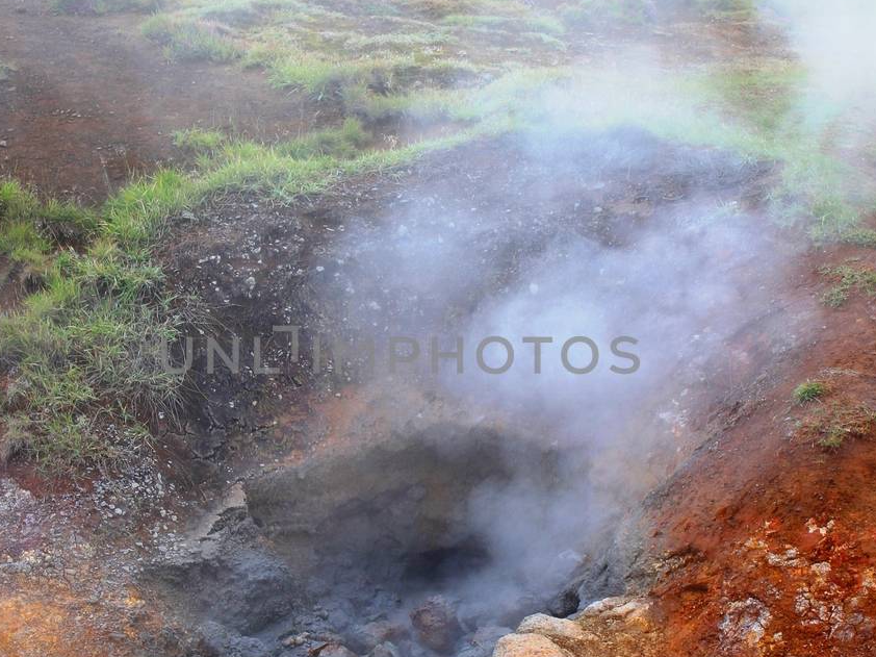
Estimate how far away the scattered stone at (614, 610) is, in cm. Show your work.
Endpoints: (577, 613), (651, 612)
Actual span ~ 31.5 cm
Span in pixels = sqrt((651 - 577)**2 + (613 - 612)**2) = 74 px
Focal length ~ 1070 px
Depth = focal length * actual span / span in pixels = 1070 * 31.5 / 74 = 455.5 cm
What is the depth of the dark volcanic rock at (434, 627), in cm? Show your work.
Endpoints: (427, 599), (448, 655)
Actual span ~ 31.0 cm
Span in pixels = sqrt((448 - 427)**2 + (655 - 599)**2) = 60 px
Depth = focal length * actual span / span in pixels = 1070 * 31.0 / 60 = 552.8 cm
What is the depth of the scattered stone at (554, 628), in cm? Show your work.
Endpoints: (517, 627), (592, 638)
Actual span ~ 32.1 cm
Span in pixels = sqrt((592 - 517)**2 + (638 - 627)**2) = 76 px
Depth = focal length * actual span / span in pixels = 1070 * 32.1 / 76 = 451.9 cm
